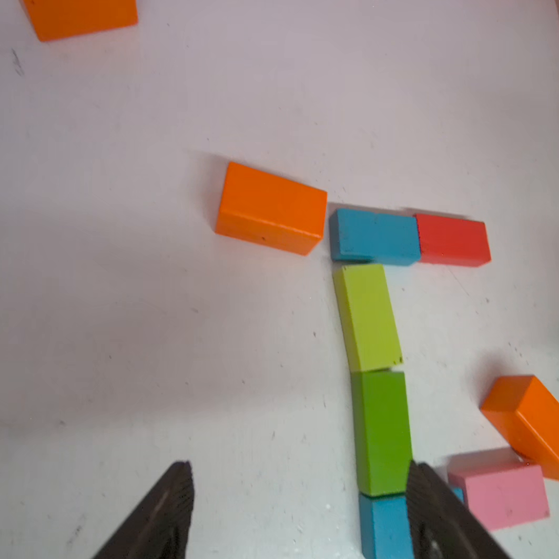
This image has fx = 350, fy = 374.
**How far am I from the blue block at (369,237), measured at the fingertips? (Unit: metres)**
0.162

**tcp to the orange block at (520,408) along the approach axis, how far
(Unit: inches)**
3.8

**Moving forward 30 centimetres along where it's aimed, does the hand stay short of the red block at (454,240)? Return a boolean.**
false

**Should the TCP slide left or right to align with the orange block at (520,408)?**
right

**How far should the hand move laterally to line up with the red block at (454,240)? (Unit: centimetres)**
11.1 right

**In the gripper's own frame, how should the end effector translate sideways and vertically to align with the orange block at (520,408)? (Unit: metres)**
0.136 right and 0.072 down

